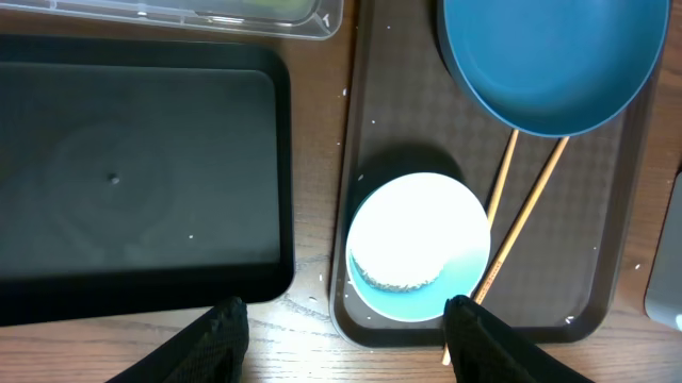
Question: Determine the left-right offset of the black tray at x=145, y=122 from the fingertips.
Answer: 150 millimeters to the left.

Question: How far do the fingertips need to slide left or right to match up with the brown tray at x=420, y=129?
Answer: 68 millimeters to the right.

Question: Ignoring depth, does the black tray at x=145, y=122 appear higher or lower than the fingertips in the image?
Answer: Higher.

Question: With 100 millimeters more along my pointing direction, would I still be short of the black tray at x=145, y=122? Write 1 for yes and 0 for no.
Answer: 1

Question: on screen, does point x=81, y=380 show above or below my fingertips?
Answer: Below.

